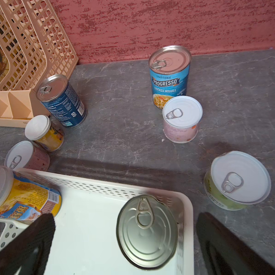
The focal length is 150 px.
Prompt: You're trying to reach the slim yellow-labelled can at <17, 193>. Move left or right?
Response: left

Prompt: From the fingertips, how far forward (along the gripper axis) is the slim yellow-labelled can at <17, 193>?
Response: roughly 4.4 in

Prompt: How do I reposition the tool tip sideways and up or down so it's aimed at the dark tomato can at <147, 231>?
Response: 1.1 in to the right / 3.6 in down

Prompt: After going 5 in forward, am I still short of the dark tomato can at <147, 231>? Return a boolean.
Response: false

